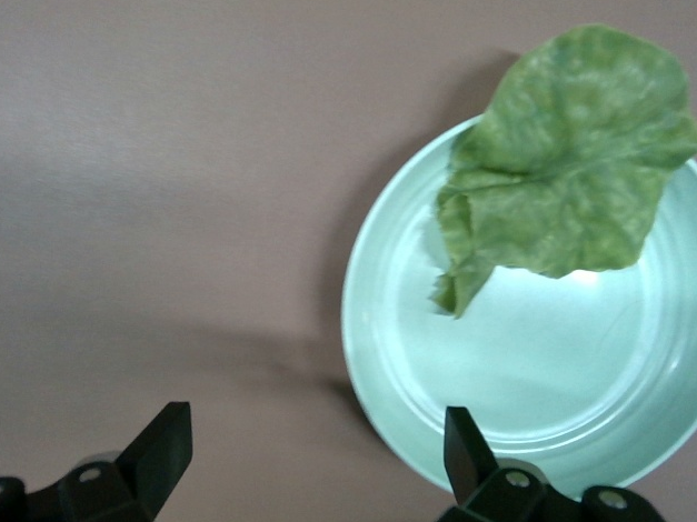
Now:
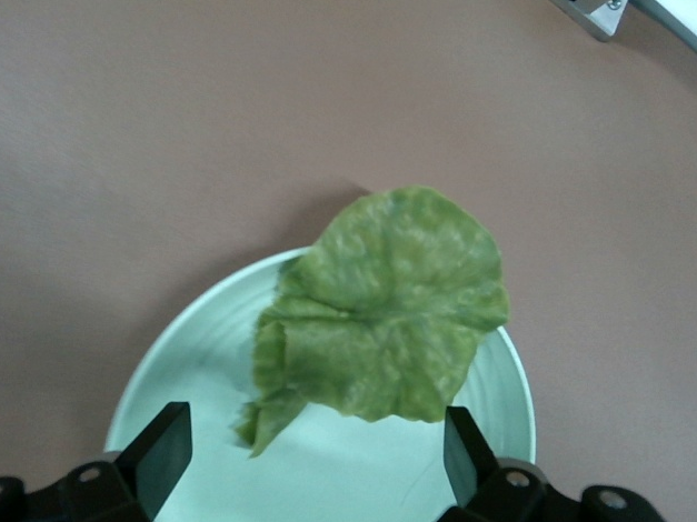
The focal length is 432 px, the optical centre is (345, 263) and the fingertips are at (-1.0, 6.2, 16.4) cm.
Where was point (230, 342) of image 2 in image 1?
[415, 224]
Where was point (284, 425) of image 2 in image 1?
[478, 289]
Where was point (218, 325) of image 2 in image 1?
[404, 210]
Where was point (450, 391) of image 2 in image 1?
[640, 233]
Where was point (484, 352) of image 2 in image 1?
[670, 192]
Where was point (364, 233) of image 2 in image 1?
[531, 90]
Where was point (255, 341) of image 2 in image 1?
[437, 218]
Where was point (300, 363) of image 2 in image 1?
[486, 229]
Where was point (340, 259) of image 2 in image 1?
[512, 120]
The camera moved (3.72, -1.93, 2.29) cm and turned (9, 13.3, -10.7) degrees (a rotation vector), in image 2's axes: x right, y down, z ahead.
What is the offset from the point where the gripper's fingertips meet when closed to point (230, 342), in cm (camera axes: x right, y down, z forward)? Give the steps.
Match in image 1: (415, 224)
Lens distortion: small
Corrected for the turn = (415, 224) rotated by (-9, -13.3, 10.7) degrees = (314, 296)
Shift in x = 314 - 230 = 84 px
Pixels from centre = 314 - 345 = -31 px
Depth = (focal length · move right - pixels from centre · move ahead) / shift = (432 · 3.72 - (-31) · 2.29) / 84 = (1607.04 - (-70.99)) / 84 = 1678.03 / 84 = 20.0 cm
Right of the camera = (x - centre x) · depth / focal length = (230 - 345) · 20.0 / 432 = -5.3 cm
Down from the camera = (y - centre y) · depth / focal length = (342 - 263) · 20.0 / 432 = 3.7 cm
Offset = (right, down, depth) - fingertips = (-5.3, 3.7, 20.0) - (-1.0, 6.2, 16.4) = (-4.3, -2.5, 3.6) cm
Between the fingers? no
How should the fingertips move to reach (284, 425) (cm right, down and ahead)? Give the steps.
Match in image 1: (478, 289)
Lens distortion: small
Corrected for the turn = (478, 289) rotated by (-9, -13.3, 10.7) degrees = (363, 371)
Shift in x = 363 - 284 = 79 px
Pixels from centre = 363 - 345 = 18 px
Depth = (focal length · move right - pixels from centre · move ahead) / shift = (432 · 3.72 - 18 · 2.29) / 79 = (1607.04 - 41.22) / 79 = 1565.82 / 79 = 19.8 cm
Right of the camera = (x - centre x) · depth / focal length = (284 - 345) · 19.8 / 432 = -2.8 cm
Down from the camera = (y - centre y) · depth / focal length = (425 - 263) · 19.8 / 432 = 7.4 cm
Offset = (right, down, depth) - fingertips = (-2.8, 7.4, 19.8) - (-1.0, 6.2, 16.4) = (-1.8, 1.2, 3.4) cm
Between the fingers? no
